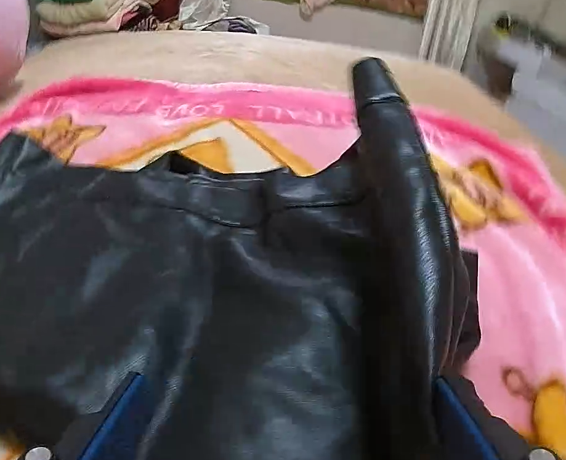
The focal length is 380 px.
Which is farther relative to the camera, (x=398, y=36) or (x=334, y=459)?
(x=398, y=36)

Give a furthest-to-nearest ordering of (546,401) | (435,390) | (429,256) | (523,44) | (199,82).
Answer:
(523,44)
(199,82)
(546,401)
(429,256)
(435,390)

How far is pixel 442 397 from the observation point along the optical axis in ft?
0.30

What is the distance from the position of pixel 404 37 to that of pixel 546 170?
235.9 centimetres

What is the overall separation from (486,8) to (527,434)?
300.9cm

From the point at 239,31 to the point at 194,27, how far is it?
0.29 meters

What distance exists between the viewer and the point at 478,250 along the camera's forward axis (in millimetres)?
331

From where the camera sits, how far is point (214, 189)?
0.28 m

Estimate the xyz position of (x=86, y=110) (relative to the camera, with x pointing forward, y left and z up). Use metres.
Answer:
(0.571, 0.338, 0.216)

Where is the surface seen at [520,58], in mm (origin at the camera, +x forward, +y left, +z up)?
(1792, -1415, 1096)

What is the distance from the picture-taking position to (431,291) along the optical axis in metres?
0.12

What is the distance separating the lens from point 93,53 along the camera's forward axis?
1.14 meters

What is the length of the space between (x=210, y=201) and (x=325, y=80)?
0.71 m

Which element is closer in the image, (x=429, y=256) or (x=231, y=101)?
(x=429, y=256)

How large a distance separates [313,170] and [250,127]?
14.8 cm

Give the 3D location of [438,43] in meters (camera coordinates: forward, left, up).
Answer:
(2.295, -1.083, 1.360)

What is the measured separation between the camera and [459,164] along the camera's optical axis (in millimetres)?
503

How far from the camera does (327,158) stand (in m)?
0.46

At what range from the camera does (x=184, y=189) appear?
27.9 centimetres

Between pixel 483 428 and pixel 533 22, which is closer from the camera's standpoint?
pixel 483 428

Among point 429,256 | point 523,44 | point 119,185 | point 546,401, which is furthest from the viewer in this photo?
point 523,44

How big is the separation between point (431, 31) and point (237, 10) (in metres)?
1.40

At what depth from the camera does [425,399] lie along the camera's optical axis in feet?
0.33
